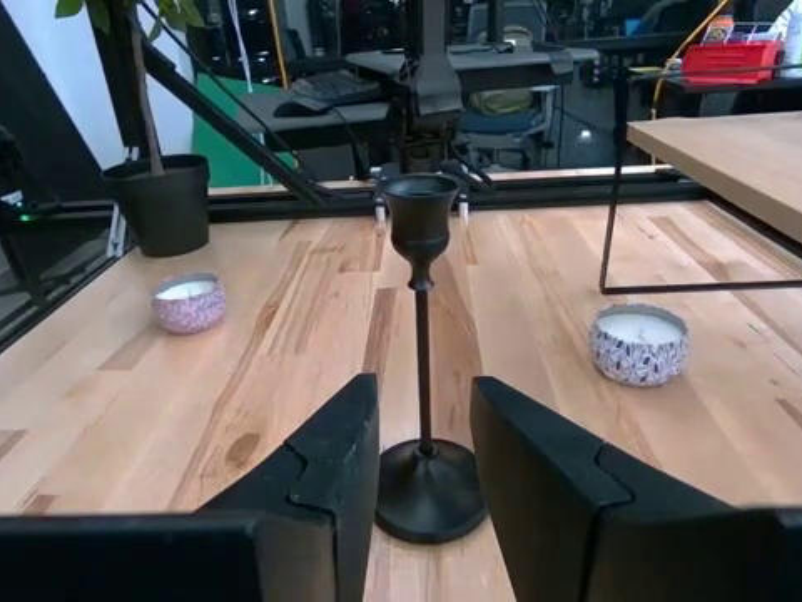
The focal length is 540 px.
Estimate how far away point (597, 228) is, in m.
0.627
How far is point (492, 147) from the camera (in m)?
3.027
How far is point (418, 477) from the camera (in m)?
0.288
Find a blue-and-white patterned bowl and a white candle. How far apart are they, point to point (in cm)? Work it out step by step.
Blue-and-white patterned bowl: pixel (637, 362), depth ≈ 34.8 cm
White candle: pixel (630, 326), depth ≈ 37.3 cm
Difference in the image plane ≈ 2.3 cm
Depth difference = 37.3 - 34.8 = 2.5 cm
Total distance = √(difference in the image plane² + depth difference²) = √(2.3² + 2.5²) = 3.4 cm
